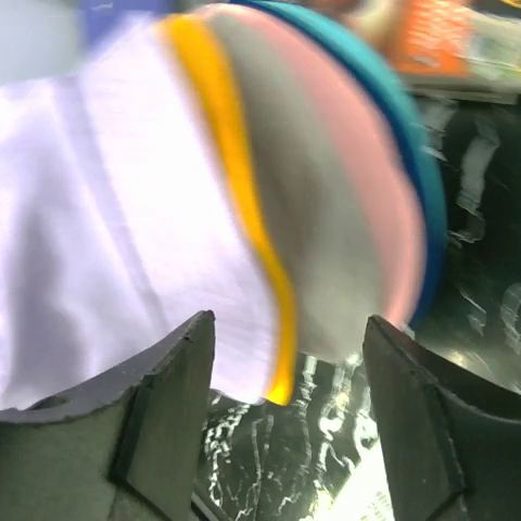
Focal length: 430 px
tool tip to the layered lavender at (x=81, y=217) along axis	1.9in
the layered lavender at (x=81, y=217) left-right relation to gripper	Left
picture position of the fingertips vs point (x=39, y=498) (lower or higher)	Higher
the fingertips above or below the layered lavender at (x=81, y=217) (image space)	Below
